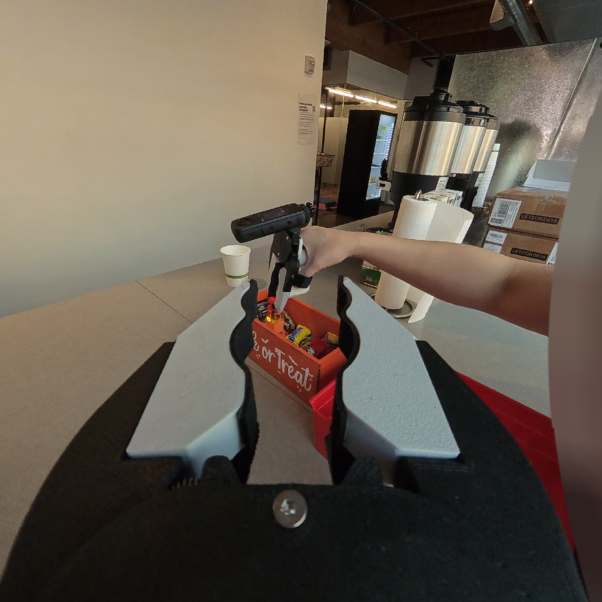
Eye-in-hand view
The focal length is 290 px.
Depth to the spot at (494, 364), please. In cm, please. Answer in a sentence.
Along the camera's viewing axis, the spot at (494, 364) is 63.1 cm out.

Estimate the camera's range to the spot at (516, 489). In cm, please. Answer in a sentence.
The spot at (516, 489) is at a depth of 5.5 cm.

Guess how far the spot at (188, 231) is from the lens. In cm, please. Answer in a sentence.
The camera sees the spot at (188, 231) at a depth of 245.8 cm.

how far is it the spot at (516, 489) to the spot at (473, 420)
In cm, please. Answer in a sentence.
The spot at (516, 489) and the spot at (473, 420) are 1.5 cm apart.

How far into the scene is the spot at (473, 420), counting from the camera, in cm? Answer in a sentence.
Relative to the camera, the spot at (473, 420) sits at a depth of 6.8 cm.

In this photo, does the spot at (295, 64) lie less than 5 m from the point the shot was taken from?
Yes

